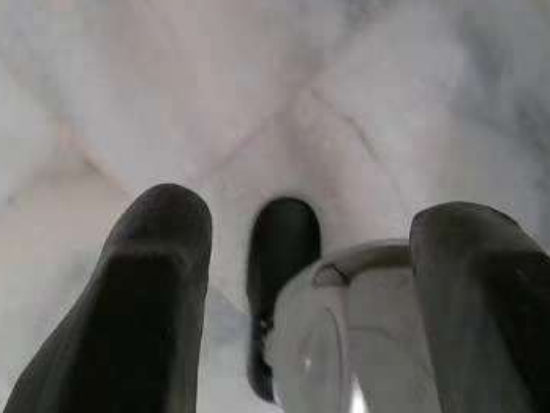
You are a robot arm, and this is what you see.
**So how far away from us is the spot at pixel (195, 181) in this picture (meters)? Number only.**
0.63

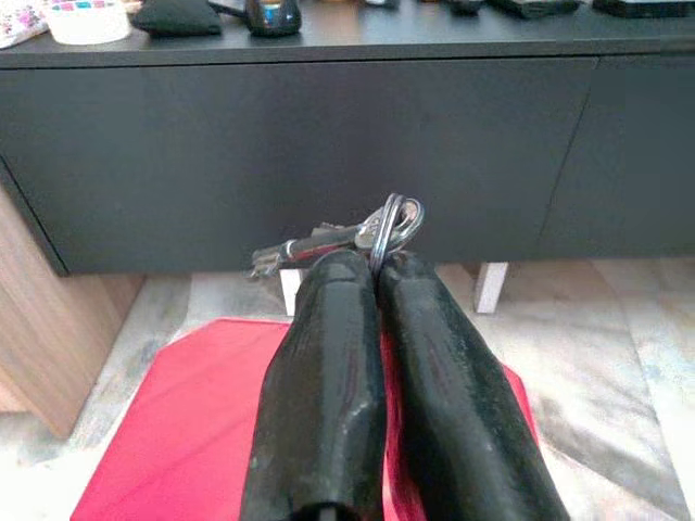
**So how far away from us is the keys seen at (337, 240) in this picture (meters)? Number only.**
0.11

